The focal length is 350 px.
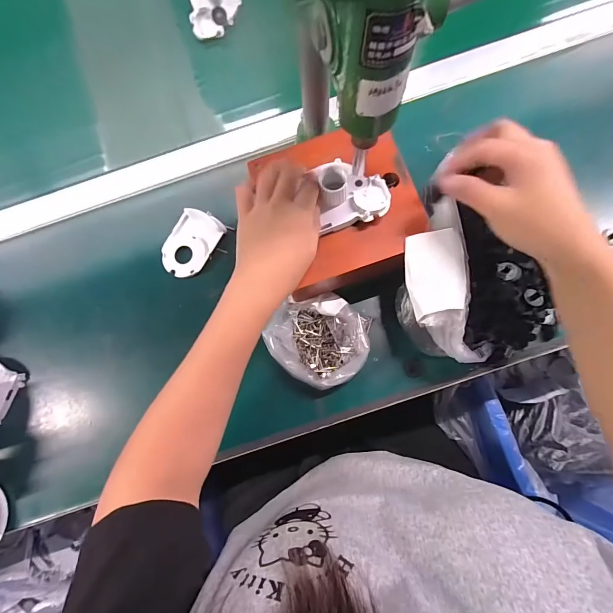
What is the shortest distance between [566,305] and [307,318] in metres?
0.232

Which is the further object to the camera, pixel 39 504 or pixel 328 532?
pixel 39 504

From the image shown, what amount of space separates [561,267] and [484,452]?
35.4cm

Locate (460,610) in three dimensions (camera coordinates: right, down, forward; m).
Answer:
(0.094, 0.188, 0.195)

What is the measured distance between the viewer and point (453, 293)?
0.312 m

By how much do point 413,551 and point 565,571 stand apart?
3.59 inches

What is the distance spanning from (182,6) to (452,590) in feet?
2.417

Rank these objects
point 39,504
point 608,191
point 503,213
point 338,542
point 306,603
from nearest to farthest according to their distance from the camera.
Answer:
point 306,603 < point 338,542 < point 503,213 < point 39,504 < point 608,191

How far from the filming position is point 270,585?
0.209 meters

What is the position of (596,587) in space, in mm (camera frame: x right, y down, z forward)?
(165, 161, 184)

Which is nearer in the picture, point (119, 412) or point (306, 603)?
point (306, 603)

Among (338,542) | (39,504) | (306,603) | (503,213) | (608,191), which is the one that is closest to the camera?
(306,603)

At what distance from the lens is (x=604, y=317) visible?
0.266 meters

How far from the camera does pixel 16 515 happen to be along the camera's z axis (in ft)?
1.158

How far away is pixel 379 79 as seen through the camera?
8.78 inches

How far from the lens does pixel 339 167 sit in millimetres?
332

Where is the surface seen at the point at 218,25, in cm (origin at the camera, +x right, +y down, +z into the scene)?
(-11.9, -36.7, 50.4)

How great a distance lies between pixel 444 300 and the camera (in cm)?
31.4

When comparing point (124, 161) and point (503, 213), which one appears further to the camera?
point (124, 161)

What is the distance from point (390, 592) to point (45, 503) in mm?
386

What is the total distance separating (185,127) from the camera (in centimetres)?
48.1

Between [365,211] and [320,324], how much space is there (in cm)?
12.7

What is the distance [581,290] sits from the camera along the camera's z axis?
0.875 feet
